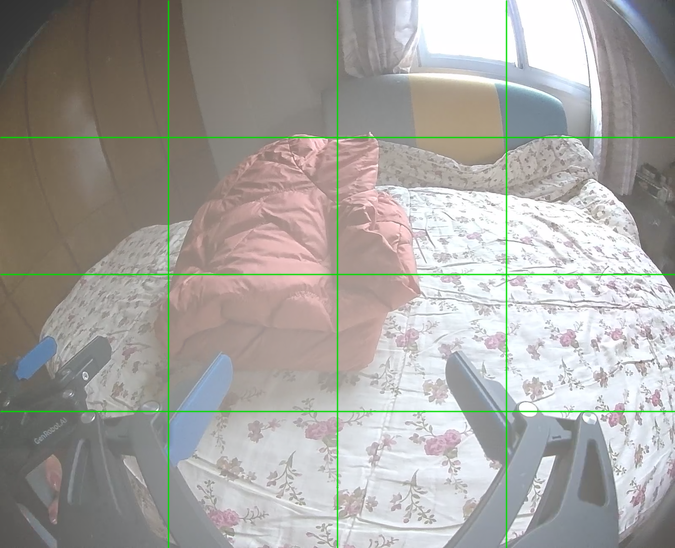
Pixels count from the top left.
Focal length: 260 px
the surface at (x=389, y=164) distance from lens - 93.7 centimeters
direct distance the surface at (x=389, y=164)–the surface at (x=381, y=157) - 4.4 centimeters
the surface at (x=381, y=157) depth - 93.5 centimeters
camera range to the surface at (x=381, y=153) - 92.5 centimeters
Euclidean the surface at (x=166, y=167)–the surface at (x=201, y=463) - 158.8 centimeters
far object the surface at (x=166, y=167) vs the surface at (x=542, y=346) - The surface at (x=166, y=167)
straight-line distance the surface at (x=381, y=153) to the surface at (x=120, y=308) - 98.8 centimeters
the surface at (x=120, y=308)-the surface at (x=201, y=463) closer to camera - The surface at (x=201, y=463)
